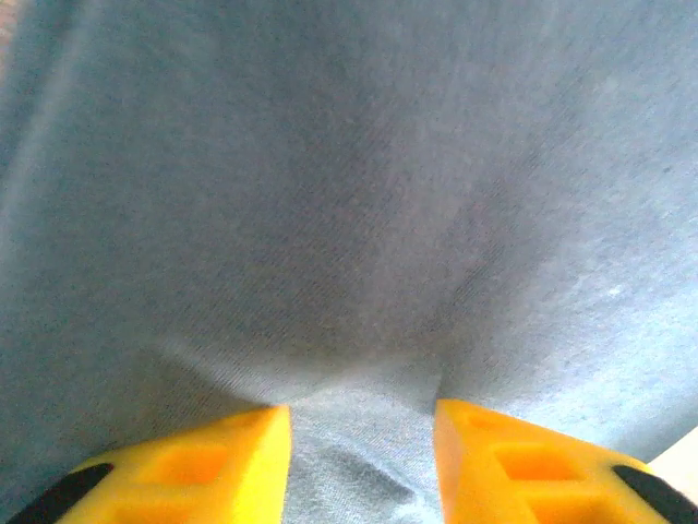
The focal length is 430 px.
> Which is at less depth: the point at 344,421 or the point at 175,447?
point at 175,447
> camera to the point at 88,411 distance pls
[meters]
0.079
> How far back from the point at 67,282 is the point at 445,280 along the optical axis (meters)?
0.038
